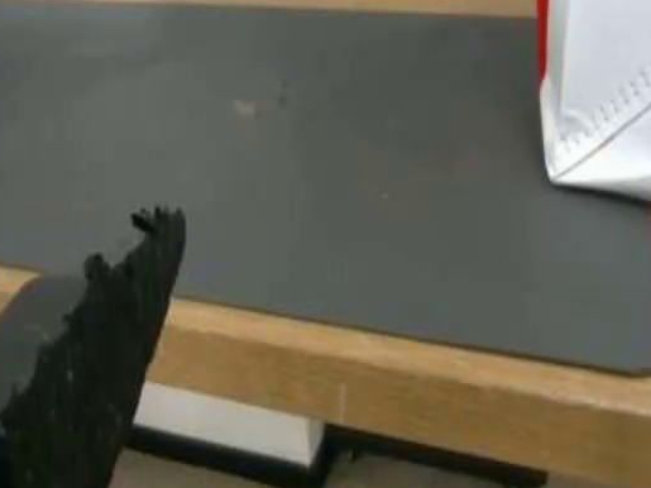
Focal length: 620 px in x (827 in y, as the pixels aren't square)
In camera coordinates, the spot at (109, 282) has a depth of 4.1 in.
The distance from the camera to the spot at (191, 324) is 8.8 in.
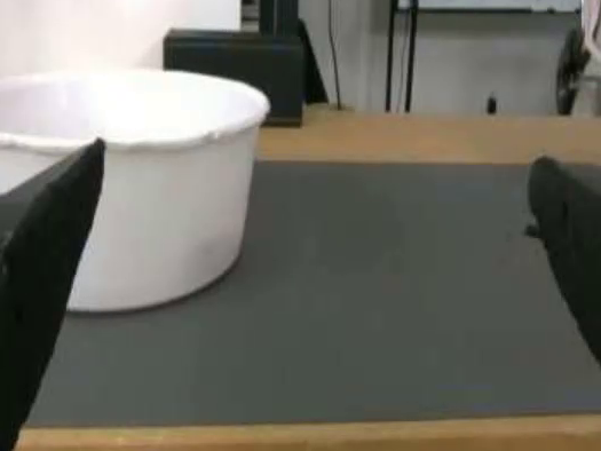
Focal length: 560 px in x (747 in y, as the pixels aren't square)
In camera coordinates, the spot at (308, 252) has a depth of 17.6 in.
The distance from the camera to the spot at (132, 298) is 13.8 in.
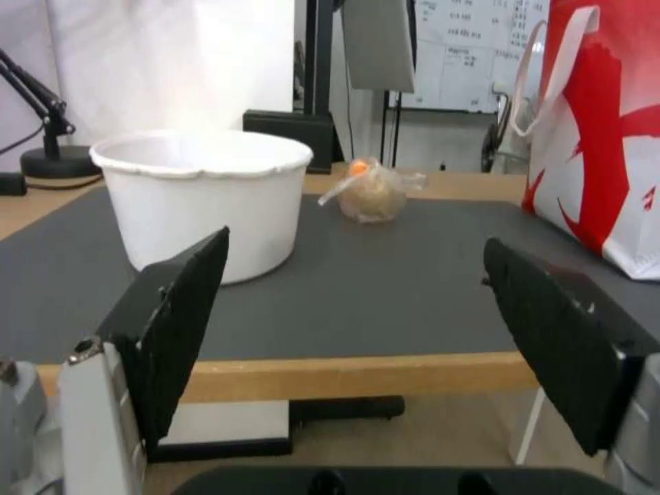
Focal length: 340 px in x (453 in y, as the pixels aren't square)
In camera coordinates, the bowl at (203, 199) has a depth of 11.2 in.
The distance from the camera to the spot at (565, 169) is 18.8 in.
